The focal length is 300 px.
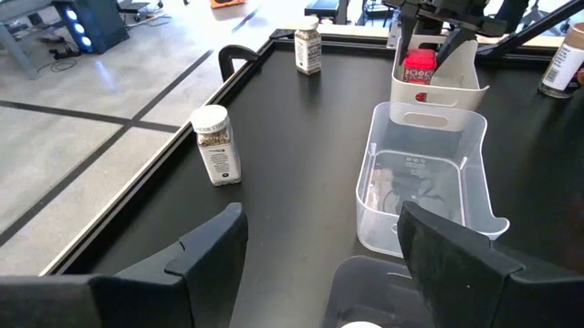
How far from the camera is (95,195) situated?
5.558 ft

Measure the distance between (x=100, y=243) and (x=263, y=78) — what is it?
18.15 inches

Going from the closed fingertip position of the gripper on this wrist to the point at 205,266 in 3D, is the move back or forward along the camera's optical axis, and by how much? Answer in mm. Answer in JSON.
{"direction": "back", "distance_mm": 43}

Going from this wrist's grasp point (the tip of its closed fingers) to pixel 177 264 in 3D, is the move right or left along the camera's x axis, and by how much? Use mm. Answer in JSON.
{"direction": "left", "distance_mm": 35}

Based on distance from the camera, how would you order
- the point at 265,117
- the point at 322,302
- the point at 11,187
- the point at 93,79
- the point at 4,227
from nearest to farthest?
1. the point at 322,302
2. the point at 265,117
3. the point at 4,227
4. the point at 11,187
5. the point at 93,79

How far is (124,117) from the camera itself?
2288 millimetres

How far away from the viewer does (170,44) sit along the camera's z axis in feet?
10.724

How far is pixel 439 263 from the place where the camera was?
3.14 inches

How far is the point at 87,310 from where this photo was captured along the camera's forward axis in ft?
0.116

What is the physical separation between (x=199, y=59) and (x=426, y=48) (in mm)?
2861

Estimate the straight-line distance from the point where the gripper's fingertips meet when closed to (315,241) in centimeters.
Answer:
26.8

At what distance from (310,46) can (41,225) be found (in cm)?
175.7

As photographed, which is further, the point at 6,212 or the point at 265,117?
the point at 6,212

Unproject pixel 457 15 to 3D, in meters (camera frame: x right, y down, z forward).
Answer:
(0.221, -0.207, 0.396)

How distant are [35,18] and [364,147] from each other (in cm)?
437.2

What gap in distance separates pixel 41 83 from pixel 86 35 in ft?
2.170

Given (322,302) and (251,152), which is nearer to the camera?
(322,302)

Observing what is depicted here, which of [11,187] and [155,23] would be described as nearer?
[11,187]

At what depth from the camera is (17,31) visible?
3.162 metres

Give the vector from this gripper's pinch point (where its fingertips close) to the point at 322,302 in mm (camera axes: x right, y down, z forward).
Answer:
(20, 125, 203)

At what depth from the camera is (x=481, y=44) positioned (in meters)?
0.676

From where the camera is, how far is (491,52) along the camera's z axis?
0.640 m

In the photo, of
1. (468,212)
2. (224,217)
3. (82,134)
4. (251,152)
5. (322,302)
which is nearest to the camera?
(224,217)

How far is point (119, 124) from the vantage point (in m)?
2.228

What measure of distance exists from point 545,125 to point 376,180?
0.328 m

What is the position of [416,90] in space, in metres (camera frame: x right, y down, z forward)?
(0.185, -0.117, 0.447)

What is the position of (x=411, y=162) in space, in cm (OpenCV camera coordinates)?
(17.9, -0.8, 44.9)
